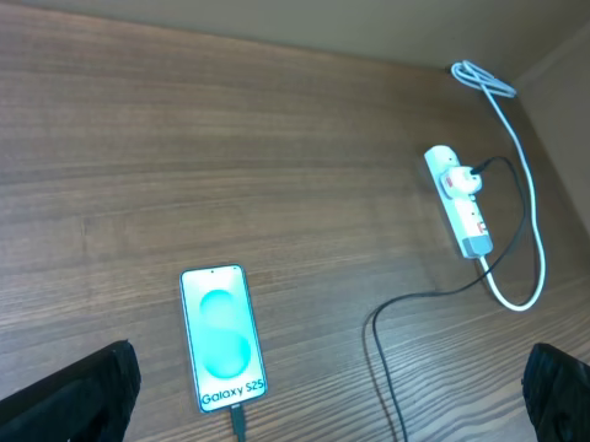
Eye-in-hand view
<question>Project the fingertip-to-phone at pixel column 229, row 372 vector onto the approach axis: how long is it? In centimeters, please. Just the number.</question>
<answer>22.9</answer>
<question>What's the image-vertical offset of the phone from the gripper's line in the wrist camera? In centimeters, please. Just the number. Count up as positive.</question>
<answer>-24.8</answer>
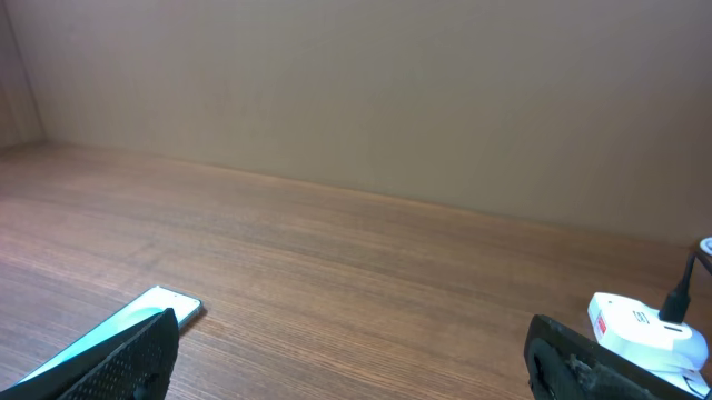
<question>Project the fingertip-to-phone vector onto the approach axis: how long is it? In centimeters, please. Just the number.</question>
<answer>22.0</answer>
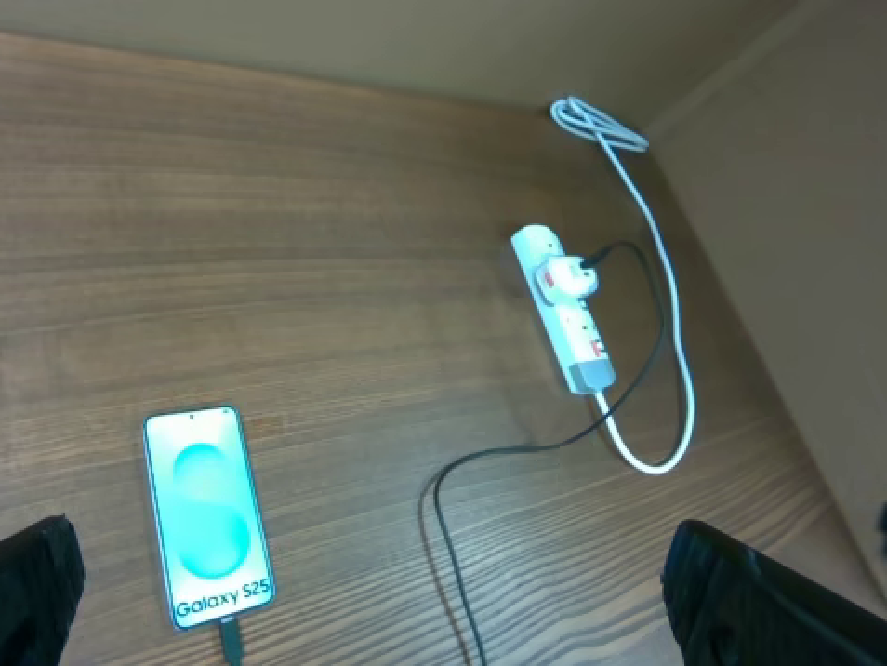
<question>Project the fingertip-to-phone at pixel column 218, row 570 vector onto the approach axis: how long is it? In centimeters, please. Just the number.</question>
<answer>22.8</answer>
